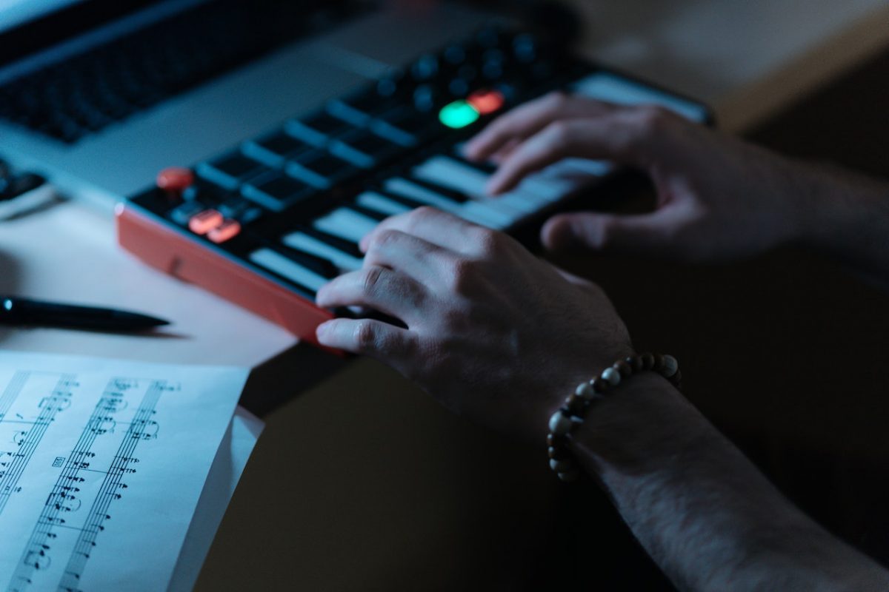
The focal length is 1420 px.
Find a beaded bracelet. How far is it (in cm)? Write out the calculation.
Position in the image: (593, 394)
Endpoints: (548, 449), (658, 353)
Size in pixels = √((658 - 548)² + (449 - 353)²) = 146 px
Actual size ≈ 6.8 cm
Depth = focal length · actual size / size in pixels = 1420 · 6.8 / 146 = 66.1 cm
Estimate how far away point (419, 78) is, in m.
0.871
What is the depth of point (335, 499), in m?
0.824
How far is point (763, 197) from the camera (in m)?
0.807
